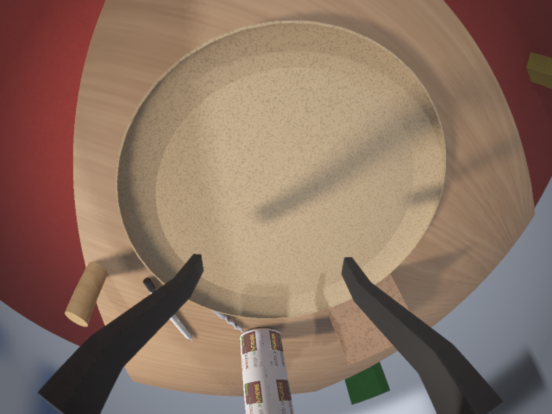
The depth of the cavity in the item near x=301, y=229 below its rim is 0.013 meters.
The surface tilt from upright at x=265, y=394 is 0°.
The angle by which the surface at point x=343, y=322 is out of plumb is 16°.
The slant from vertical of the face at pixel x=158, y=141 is 70°.
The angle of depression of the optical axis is 55°.
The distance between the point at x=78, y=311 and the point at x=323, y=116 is 0.232 meters.
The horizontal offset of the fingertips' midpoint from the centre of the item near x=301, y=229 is 0.023 meters.
